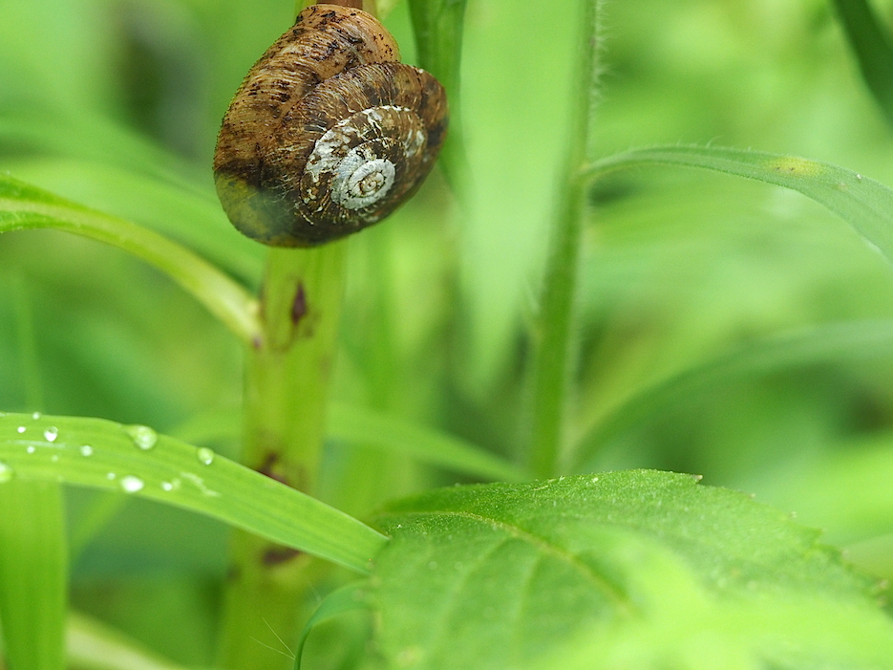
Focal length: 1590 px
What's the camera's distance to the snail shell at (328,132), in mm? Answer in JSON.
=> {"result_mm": 118}
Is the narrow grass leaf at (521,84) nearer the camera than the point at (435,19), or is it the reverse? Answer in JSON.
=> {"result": "narrow grass leaf at (521,84)"}
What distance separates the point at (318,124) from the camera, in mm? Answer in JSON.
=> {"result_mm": 118}
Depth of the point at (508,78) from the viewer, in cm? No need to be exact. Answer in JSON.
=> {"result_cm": 9}
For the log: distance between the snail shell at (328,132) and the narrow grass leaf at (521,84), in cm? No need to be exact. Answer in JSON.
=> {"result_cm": 3}
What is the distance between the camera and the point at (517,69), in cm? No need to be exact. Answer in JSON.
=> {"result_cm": 9}
